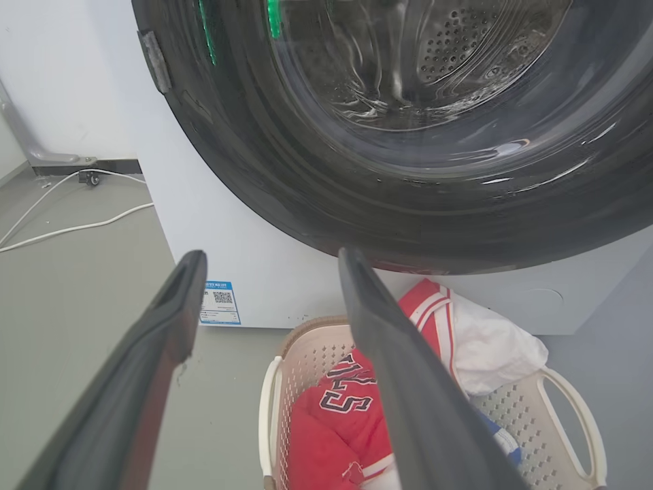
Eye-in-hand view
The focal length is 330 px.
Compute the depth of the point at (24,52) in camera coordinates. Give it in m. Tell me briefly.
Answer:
The depth is 0.755 m.
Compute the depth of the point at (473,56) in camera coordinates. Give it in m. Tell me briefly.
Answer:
The depth is 0.333 m.
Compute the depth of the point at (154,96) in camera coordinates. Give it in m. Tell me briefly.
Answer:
The depth is 0.294 m.
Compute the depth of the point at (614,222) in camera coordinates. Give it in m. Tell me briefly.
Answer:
The depth is 0.340 m.
